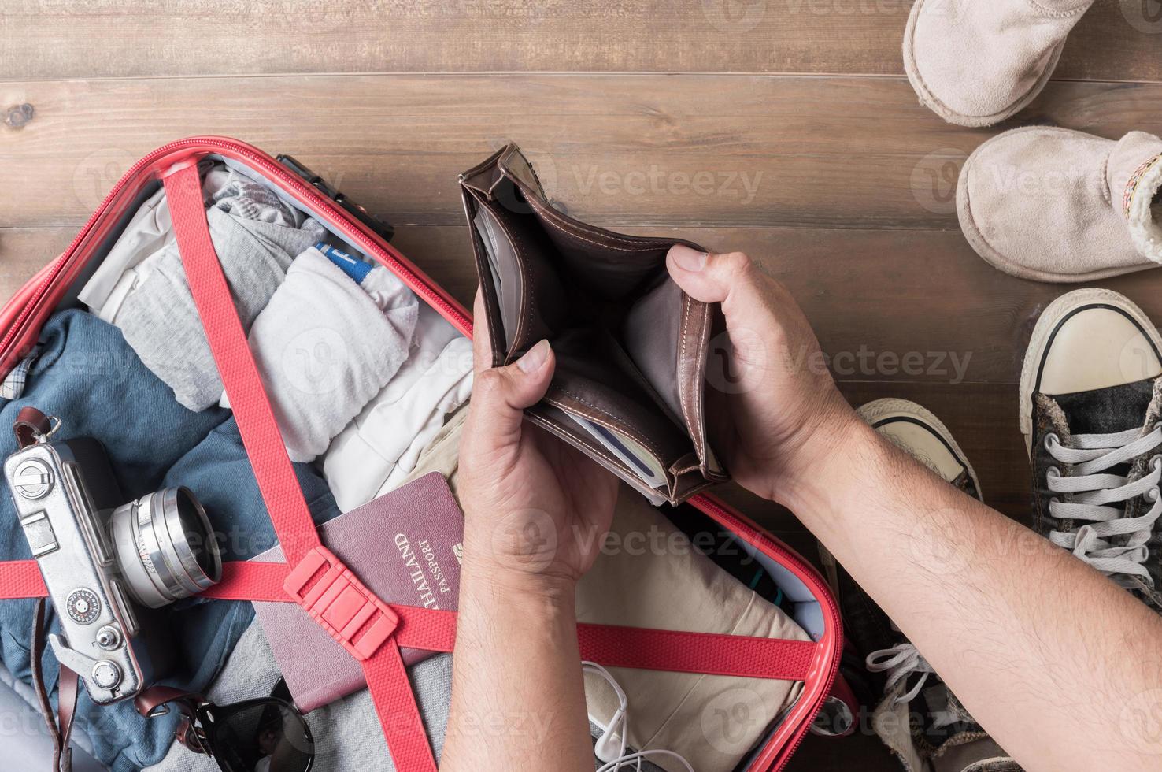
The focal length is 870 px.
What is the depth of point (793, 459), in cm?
48.9
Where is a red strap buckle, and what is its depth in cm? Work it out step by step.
Pixel: (342, 603)
Endpoints: (299, 563), (383, 643)
Span in pixels = √((383 - 299)² + (643 - 563)²) = 116 px
Real span ≈ 6.3 cm
Depth = focal length · real span / span in pixels = 870 · 6.3 / 116 = 47.2 cm
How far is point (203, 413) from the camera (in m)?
0.518
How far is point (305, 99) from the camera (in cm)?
63.7
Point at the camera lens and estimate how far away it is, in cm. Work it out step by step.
Pixel: (165, 547)
Endpoints: (149, 493), (181, 598)
Span in pixels = √((181 - 149)² + (598 - 493)²) = 110 px
Real span ≈ 5.8 cm
Depth = focal length · real span / span in pixels = 870 · 5.8 / 110 = 45.9 cm
